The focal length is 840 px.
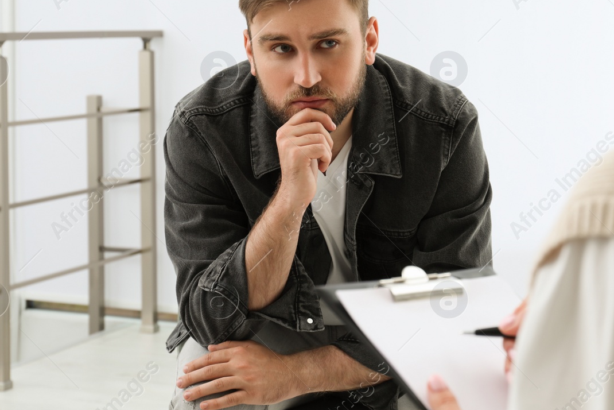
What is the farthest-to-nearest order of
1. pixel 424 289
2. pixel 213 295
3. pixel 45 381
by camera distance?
pixel 45 381 → pixel 213 295 → pixel 424 289

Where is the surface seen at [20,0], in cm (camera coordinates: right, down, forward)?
(-112, -79, 330)

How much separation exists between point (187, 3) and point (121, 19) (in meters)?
0.27

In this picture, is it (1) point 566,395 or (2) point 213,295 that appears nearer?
(1) point 566,395

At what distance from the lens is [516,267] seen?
9.41ft

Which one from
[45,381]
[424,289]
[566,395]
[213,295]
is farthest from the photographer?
[45,381]

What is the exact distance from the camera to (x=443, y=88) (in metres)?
1.55

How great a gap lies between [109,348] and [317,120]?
1.92 m

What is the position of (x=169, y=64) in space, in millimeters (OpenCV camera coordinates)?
(-520, -532, 3197)

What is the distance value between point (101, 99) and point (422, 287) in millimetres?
2459

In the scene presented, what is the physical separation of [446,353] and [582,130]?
80.6 inches

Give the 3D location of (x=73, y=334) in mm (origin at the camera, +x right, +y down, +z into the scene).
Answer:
(-931, 515, 3401)

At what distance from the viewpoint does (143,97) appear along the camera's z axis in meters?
3.17

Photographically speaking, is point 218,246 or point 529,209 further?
point 529,209

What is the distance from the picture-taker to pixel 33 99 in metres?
3.29

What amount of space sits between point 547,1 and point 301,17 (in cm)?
154

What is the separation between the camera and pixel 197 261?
4.74 feet

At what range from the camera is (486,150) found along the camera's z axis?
284cm

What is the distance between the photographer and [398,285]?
1.01 meters

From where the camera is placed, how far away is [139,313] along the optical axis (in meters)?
3.40

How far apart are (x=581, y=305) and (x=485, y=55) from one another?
2431 mm

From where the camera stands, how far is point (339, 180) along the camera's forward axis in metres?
1.53

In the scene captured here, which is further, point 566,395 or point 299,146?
point 299,146
